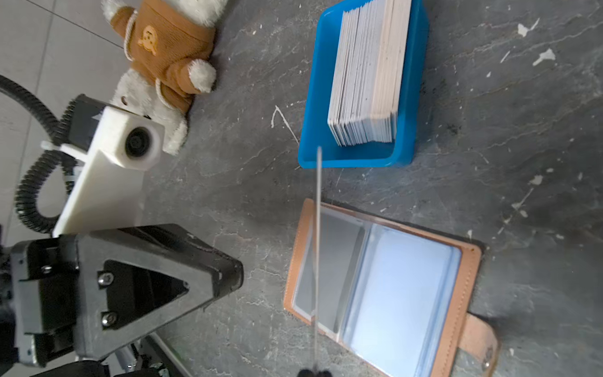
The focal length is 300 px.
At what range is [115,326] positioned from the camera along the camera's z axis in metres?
0.170

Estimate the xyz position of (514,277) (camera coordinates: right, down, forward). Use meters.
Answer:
(0.130, 0.051, 0.174)

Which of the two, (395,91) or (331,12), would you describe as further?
(331,12)

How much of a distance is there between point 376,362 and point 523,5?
25.3 cm

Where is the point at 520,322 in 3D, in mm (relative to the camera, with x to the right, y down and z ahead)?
(130, 75, 168)

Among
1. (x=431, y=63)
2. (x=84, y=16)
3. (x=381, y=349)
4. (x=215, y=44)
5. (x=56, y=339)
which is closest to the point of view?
(x=56, y=339)

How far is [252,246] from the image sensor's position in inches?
13.93

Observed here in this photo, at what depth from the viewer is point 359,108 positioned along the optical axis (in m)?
0.219

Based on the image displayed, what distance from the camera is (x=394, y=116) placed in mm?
202

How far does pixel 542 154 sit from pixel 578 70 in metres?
0.048

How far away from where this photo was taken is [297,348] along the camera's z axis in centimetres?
28.0

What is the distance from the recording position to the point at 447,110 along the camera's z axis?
22.4 centimetres

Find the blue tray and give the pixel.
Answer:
(353, 158)

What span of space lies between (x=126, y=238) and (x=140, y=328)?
1.91 inches

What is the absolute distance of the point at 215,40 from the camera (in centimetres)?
51.3

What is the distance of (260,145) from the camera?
1.240ft

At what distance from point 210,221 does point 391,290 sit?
0.946 feet

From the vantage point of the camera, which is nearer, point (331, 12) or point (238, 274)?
point (238, 274)
